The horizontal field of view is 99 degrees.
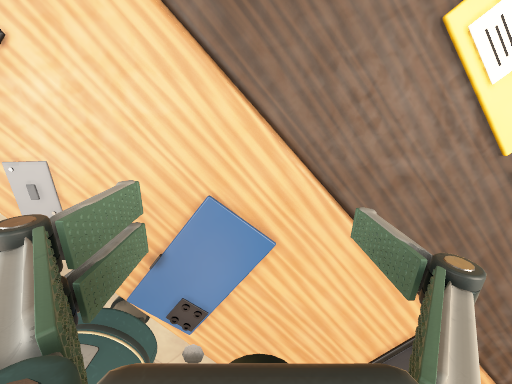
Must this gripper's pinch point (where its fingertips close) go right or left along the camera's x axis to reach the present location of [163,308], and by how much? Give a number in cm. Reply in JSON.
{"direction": "left", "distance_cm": 17.8}

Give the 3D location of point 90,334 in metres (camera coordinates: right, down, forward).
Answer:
(-0.428, 0.368, 0.569)

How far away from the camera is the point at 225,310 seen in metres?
0.45

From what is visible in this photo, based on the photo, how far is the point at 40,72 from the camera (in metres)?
0.31

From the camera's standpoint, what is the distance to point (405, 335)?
1.573ft

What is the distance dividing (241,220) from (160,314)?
0.866 feet

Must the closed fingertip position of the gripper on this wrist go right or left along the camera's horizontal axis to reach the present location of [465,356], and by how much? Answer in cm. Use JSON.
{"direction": "right", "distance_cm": 7.1}

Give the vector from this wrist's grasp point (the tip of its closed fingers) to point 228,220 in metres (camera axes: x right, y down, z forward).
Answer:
(-0.043, 0.026, 0.202)

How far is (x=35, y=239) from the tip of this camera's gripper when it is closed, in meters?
0.12

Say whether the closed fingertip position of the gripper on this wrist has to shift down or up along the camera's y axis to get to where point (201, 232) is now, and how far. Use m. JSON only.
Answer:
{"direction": "down", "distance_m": 0.048}

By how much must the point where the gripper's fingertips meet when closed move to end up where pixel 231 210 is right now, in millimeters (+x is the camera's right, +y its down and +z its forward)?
(-38, 10, 205)

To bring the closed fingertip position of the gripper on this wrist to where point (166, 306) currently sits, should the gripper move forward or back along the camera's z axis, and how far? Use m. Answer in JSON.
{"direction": "forward", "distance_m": 0.259}

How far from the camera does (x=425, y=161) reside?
35.8cm

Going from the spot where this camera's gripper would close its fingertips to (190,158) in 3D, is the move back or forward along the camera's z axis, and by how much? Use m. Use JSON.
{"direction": "forward", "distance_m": 0.176}

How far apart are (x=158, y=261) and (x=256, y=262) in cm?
17.8

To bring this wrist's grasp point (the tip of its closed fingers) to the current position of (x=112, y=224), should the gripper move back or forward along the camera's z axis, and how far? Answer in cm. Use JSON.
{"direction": "back", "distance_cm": 4.2}

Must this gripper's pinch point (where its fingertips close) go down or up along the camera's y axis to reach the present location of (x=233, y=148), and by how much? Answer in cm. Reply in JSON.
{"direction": "up", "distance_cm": 9.1}

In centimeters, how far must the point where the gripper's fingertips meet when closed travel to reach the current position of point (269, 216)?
21.3

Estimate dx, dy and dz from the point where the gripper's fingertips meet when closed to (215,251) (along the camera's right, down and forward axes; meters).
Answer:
(-0.068, 0.085, 0.221)

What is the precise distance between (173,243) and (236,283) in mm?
140
